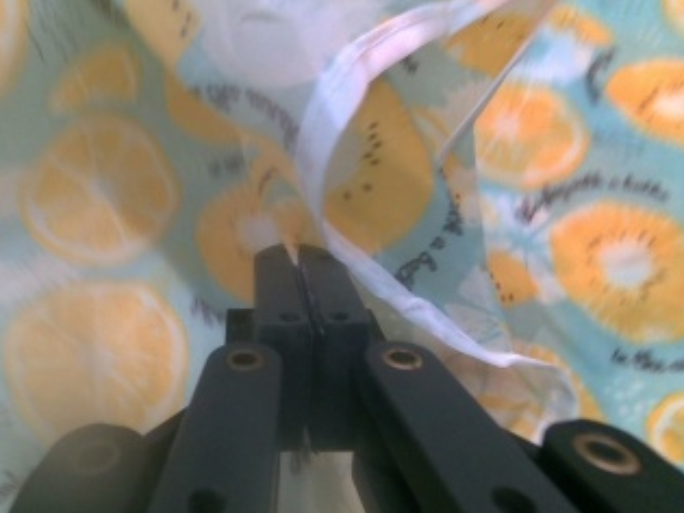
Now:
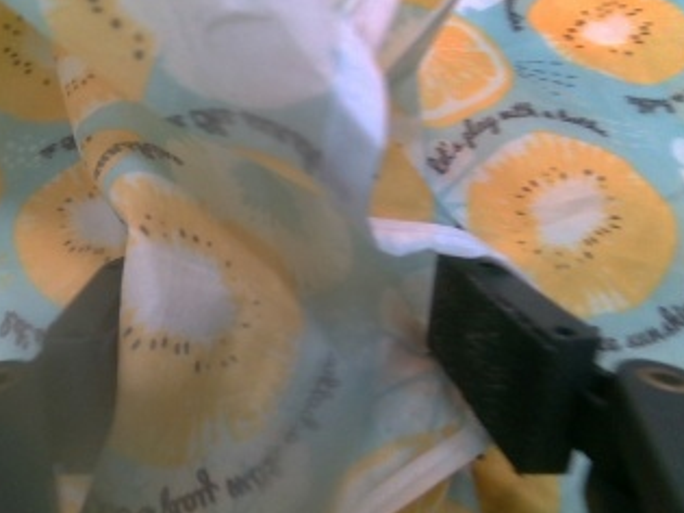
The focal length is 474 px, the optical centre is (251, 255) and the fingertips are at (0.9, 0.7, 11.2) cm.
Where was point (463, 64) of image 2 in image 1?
[545, 135]
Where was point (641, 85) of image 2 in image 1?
out of view
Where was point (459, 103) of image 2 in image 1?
[539, 172]
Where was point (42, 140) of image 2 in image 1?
[209, 158]
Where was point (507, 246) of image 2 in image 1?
[577, 285]
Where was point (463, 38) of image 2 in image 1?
[546, 109]
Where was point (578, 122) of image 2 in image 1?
[642, 189]
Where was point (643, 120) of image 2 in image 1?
out of view
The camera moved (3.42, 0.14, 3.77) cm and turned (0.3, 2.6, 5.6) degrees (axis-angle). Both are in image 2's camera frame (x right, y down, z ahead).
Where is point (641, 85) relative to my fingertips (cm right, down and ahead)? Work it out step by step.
Match in image 1: out of view, so can't triangulate
Depth ≈ 13.7 cm
Right of the camera ≈ 11.4 cm
Down from the camera ≈ -5.0 cm
Offset = (right, down, depth) - fingertips = (11.4, -5.0, 13.7) - (0.9, 0.7, 11.2) = (10.5, -5.7, 2.5) cm
Between the fingers? no
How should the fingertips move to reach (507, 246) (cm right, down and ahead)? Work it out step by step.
Match in image 1: (577, 285)
Lens distortion: too large to triangulate
Depth ≈ 11.7 cm
Right of the camera = (x - centre x) × depth / focal length = (507 - 251) × 11.7 / 474 = 6.3 cm
Down from the camera = (y - centre y) × depth / focal length = (246 - 255) × 11.7 / 474 = -0.2 cm
Offset = (right, down, depth) - fingertips = (6.3, -0.2, 11.7) - (0.9, 0.7, 11.2) = (5.4, -0.9, 0.5) cm
Between the fingers? no
